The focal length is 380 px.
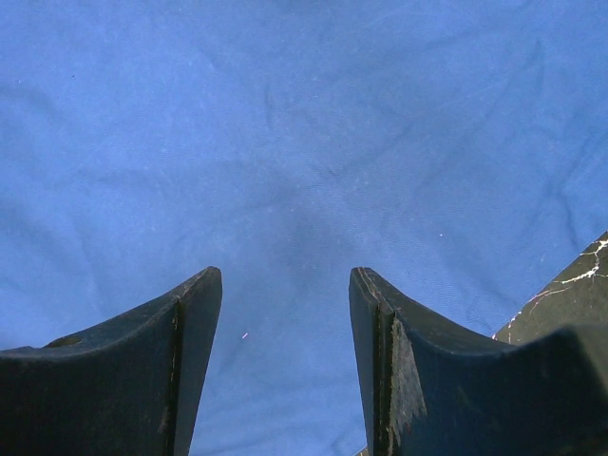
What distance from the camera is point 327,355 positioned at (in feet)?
0.86

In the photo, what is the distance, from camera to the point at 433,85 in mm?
245

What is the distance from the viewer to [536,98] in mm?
245

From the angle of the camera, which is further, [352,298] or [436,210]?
[436,210]

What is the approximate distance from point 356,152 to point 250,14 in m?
0.11

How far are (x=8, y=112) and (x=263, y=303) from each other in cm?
21.7

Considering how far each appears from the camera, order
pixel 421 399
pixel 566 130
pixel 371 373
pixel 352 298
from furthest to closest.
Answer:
pixel 566 130, pixel 352 298, pixel 371 373, pixel 421 399

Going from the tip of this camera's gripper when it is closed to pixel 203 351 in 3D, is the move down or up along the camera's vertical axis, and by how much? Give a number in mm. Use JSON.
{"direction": "down", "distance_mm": 22}

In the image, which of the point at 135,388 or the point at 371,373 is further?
the point at 371,373

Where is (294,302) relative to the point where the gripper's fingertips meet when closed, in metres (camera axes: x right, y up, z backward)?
(0.001, -0.032, -0.109)

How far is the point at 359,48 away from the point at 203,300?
201 mm

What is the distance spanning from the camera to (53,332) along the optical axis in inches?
10.41

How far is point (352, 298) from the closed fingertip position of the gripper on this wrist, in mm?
29

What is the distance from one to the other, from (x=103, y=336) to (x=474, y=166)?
0.791 ft

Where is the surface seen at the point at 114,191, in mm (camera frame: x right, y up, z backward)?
(-130, 28, -255)

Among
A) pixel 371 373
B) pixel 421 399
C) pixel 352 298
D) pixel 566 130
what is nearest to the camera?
pixel 421 399

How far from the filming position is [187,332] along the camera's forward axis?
0.333 feet

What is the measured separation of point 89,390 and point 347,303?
8.41 inches

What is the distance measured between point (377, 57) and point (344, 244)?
0.12m

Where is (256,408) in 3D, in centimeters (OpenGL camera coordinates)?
(-3.4, -12.6, -26.6)

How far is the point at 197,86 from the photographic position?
248 mm

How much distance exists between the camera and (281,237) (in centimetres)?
25.5

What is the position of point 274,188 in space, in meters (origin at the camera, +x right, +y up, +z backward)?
(-0.021, 0.029, -0.253)

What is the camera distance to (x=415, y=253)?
254mm

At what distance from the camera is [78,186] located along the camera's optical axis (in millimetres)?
255

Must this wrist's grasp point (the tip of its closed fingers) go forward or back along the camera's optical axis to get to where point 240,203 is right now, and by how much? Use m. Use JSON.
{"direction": "forward", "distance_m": 0.105}

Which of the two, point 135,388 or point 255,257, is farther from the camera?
point 255,257
